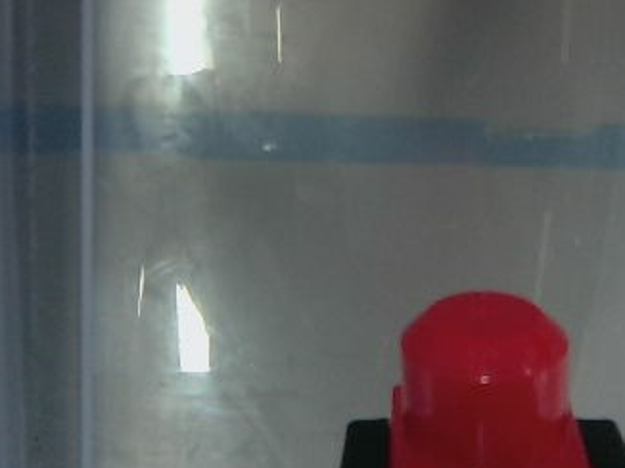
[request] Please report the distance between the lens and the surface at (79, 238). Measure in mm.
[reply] 184
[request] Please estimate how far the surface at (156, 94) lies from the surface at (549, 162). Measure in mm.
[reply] 79
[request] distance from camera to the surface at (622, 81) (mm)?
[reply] 170
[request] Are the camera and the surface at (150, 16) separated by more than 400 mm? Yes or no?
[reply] no
